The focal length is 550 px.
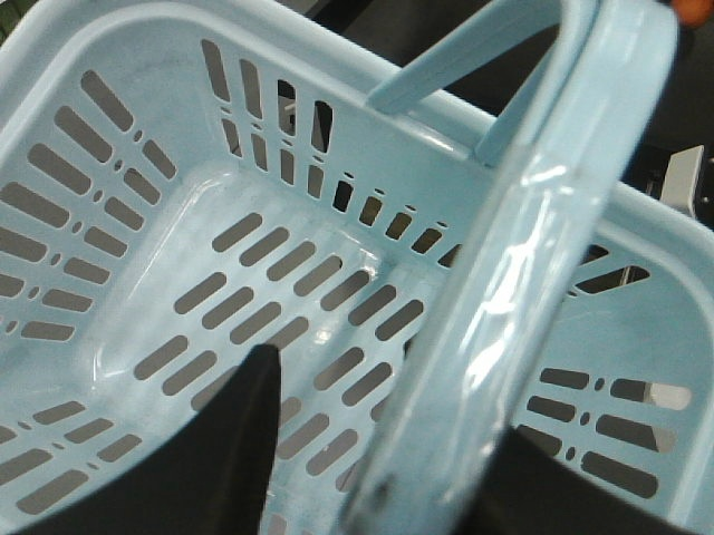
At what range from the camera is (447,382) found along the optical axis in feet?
0.251

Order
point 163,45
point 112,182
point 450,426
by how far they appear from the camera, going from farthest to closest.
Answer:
point 112,182 → point 163,45 → point 450,426

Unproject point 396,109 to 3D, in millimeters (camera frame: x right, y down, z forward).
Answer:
(19, -48, 200)

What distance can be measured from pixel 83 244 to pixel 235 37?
141 mm

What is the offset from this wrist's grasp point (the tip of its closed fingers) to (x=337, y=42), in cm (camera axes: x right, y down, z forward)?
(-0.2, -10.0, 7.3)

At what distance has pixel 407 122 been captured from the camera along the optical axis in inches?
8.07

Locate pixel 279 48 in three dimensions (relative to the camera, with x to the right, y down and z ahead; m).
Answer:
(-0.024, -0.072, 0.206)

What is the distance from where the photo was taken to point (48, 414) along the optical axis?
11.02 inches

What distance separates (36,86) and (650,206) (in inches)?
8.80

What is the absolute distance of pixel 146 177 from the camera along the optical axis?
305 millimetres

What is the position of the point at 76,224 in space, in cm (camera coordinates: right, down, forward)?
(-12.9, -0.9, 26.9)

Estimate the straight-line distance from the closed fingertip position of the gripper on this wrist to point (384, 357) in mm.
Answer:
211

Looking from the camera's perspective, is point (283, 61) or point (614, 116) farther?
point (283, 61)

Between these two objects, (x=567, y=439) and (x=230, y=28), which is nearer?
(x=230, y=28)

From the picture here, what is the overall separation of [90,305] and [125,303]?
0.019 meters

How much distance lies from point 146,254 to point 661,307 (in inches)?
10.64

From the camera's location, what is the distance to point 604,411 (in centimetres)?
24.3

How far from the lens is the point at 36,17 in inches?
7.60

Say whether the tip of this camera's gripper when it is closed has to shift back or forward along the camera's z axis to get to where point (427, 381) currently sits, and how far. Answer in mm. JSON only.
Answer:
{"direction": "back", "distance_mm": 45}

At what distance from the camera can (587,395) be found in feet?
0.841

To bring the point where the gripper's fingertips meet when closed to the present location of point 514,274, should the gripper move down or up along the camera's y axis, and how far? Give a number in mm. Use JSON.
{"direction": "up", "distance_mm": 25}

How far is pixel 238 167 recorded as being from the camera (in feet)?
1.138

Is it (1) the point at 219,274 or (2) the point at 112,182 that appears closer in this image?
(2) the point at 112,182

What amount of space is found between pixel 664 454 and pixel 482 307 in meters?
0.168

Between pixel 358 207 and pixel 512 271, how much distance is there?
232 millimetres

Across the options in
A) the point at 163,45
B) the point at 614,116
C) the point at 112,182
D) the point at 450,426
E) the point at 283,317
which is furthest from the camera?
the point at 283,317

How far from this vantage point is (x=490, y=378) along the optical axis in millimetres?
77
